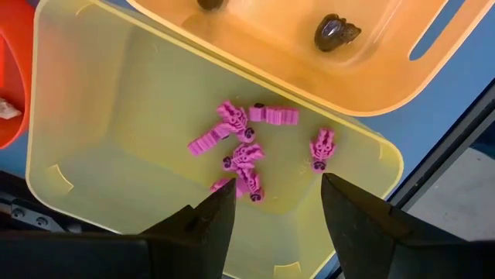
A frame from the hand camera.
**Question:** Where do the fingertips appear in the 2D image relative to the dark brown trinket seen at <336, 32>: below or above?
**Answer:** below

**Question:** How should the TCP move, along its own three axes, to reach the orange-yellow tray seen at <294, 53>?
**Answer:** 1.8 cm to the right, 5.4 cm up, 7.4 cm forward

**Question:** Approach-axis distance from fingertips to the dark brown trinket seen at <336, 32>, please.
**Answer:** ~6.0 cm

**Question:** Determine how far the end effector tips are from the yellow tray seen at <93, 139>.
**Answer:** ~15.3 cm

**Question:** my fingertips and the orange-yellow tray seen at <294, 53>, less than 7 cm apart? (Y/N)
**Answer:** N

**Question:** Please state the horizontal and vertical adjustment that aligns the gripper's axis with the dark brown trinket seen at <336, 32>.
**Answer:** 4.0 cm to the right, 6.5 cm up

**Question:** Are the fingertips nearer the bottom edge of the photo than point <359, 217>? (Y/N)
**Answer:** N

